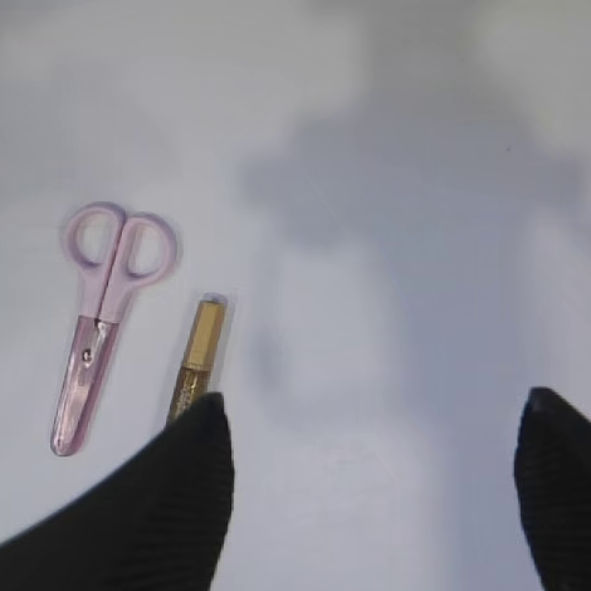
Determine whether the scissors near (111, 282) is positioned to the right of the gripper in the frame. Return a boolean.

false

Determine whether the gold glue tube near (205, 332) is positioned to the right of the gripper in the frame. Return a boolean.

false

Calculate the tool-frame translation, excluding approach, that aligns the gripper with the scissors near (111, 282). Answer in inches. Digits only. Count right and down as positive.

[-5, 2]

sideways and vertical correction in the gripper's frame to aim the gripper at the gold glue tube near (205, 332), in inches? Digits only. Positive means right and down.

[-3, 3]

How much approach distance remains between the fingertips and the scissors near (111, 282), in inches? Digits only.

7

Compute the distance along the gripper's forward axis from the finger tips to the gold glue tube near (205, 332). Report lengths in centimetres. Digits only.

16

